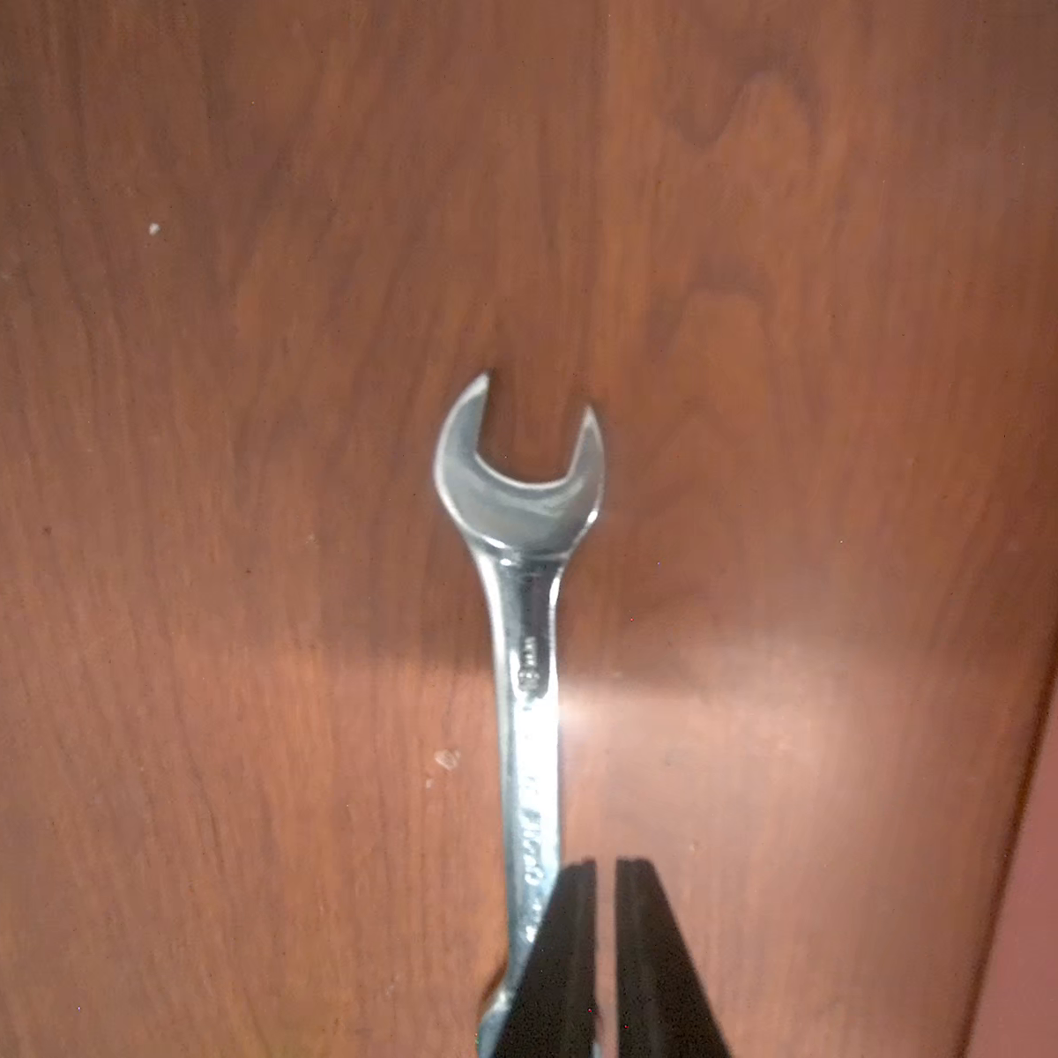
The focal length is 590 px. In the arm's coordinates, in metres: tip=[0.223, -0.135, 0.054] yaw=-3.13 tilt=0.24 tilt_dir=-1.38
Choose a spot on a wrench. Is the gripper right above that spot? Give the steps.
Wrench: pixel (520, 523)
Where the gripper would land: (622, 725)
Error right in the picture ≈ -0.021 m
Error up in the picture ≈ 0.045 m
Picture right, in the arm's axes = (cos(yaw), sin(yaw)) = (cos(-3.13), sin(-3.13)) = (-1.000, -0.012)
Picture up, in the arm's axes = (-sin(yaw), cos(yaw)) = (0.012, -1.000)
Move = error right × picture right + error up × picture up = -0.021 × (-1.000, -0.012) + 0.045 × (0.012, -1.000) = (0.022, -0.045) m
Goal = tip + move = (0.223, -0.135) + (0.022, -0.045) = (0.245, -0.180) m
Length of the move = √(0.022² + (-0.045)²) = 0.050 m
Lined up (within 0.02 m)? 0.050 ≥ 0.02, so no
